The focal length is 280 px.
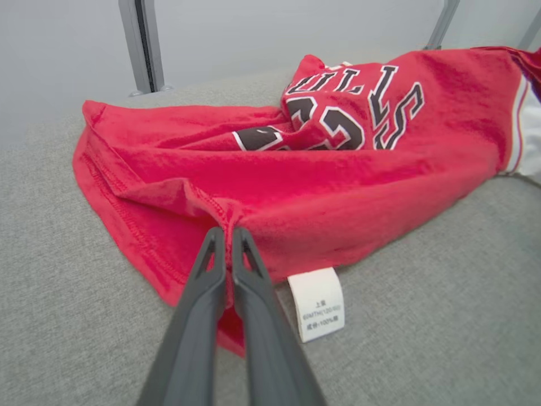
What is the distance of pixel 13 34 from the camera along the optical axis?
418mm

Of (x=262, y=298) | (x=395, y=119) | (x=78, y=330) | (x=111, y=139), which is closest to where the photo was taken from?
(x=262, y=298)

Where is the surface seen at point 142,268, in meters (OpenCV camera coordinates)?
(-0.068, 0.035, 0.140)

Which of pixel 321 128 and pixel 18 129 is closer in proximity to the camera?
pixel 321 128

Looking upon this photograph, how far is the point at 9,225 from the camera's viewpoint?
0.152 metres

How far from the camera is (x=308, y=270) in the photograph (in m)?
0.143

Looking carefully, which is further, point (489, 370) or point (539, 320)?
point (539, 320)

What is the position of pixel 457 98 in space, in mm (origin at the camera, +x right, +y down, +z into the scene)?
(157, -88, 251)

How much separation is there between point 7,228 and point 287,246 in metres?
0.174

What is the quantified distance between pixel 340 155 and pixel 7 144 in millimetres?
294

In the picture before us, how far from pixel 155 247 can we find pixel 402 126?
21.1 centimetres

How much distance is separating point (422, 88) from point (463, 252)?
0.141 metres

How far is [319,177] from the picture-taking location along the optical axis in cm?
18.9

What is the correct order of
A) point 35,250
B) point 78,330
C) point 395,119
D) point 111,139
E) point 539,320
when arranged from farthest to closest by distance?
1. point 395,119
2. point 111,139
3. point 539,320
4. point 35,250
5. point 78,330

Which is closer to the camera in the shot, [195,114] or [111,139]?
[111,139]

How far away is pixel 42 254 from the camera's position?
0.140m

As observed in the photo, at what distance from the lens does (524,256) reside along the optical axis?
0.198m

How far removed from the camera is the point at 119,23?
507mm

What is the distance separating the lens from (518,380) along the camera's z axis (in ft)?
0.466

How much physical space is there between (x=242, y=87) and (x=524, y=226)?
29.8 cm

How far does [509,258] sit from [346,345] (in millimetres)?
139

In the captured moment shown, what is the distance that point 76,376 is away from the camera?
0.104m

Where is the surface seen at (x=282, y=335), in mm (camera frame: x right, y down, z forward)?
(3, 30, 62)
